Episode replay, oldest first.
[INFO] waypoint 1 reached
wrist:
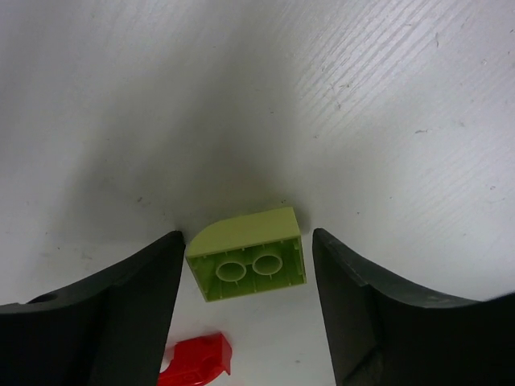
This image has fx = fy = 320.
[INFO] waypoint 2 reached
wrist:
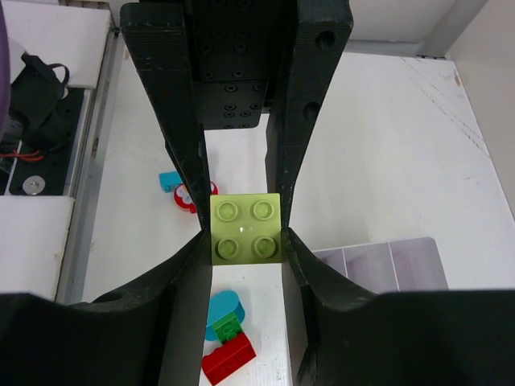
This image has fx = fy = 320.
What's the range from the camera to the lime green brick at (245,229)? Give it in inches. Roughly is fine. About 6 inches.
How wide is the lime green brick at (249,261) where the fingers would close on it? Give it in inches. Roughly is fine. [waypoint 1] About 2 inches.
